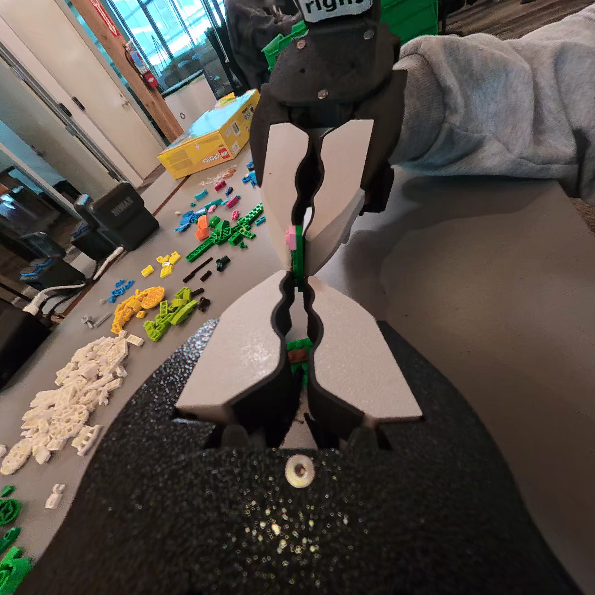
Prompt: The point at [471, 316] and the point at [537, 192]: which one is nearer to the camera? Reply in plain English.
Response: It looks like the point at [471, 316] is nearer.

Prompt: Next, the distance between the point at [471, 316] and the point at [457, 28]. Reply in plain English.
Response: Looks like 410.0 centimetres.

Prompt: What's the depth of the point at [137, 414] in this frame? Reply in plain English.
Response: The point at [137, 414] sits about 6.2 centimetres away.

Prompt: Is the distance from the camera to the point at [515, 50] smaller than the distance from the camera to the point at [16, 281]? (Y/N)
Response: Y.

